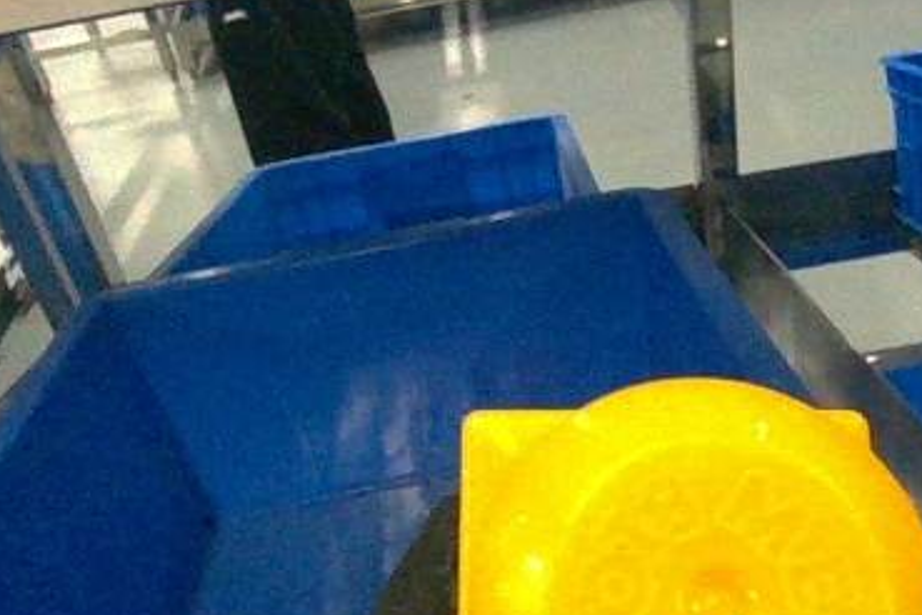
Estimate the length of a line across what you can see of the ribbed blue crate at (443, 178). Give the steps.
Physical span ≈ 32.9 cm
Opposite edges: (202, 223), (581, 153)
Apparent span = √((581 − 202)² + (223 − 153)²) = 385 px
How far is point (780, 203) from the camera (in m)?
1.022
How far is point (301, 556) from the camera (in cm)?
61.4
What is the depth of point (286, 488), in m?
0.654
